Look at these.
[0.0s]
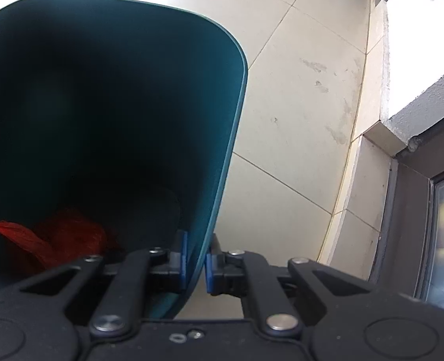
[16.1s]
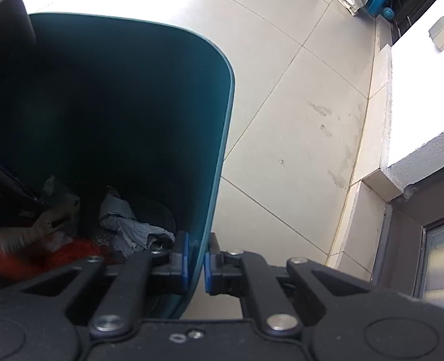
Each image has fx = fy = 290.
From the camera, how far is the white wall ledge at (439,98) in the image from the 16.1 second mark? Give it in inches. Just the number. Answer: 17.9
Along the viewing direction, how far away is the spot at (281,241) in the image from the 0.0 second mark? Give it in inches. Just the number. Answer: 16.9
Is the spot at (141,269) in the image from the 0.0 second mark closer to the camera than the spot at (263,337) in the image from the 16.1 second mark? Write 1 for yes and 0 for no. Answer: 0
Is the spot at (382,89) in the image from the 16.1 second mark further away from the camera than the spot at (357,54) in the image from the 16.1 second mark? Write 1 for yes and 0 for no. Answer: 0
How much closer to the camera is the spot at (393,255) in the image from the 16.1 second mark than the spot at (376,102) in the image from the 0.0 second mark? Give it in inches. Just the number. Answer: 2.9
